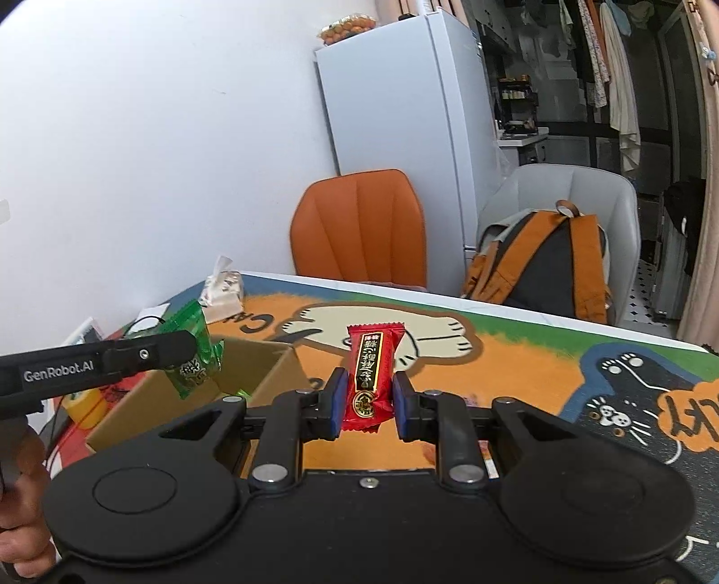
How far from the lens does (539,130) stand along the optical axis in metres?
2.422

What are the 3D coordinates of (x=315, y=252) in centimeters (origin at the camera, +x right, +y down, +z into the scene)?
(-18.5, -15.3, 117.2)

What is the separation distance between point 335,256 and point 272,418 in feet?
3.726

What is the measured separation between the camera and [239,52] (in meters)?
0.843

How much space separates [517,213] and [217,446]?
2.985 feet

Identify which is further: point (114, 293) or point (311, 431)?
point (114, 293)

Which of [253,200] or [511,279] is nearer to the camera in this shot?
[511,279]

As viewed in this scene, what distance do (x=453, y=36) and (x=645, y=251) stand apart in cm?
227.4

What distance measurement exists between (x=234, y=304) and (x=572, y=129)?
3070 millimetres

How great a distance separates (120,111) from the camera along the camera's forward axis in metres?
0.611

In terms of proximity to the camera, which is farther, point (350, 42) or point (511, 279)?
point (350, 42)

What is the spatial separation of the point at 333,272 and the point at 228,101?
27.76 inches

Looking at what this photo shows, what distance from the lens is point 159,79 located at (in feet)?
2.204

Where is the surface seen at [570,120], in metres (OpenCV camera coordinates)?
(1.822, -1.582, 2.319)

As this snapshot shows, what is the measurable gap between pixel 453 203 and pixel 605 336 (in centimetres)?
79.9

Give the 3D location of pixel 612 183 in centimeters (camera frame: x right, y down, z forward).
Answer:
(59.0, -27.1, 61.9)

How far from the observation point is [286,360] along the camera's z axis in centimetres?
30.9

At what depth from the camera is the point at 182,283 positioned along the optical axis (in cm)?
87.1

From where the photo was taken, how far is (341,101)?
3.615ft

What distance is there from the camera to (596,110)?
2083 millimetres

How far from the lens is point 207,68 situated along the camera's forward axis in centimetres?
77.8

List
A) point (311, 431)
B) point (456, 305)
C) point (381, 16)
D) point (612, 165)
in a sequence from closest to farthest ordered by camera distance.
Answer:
point (311, 431)
point (456, 305)
point (381, 16)
point (612, 165)

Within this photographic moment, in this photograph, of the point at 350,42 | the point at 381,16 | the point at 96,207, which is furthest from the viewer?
the point at 381,16
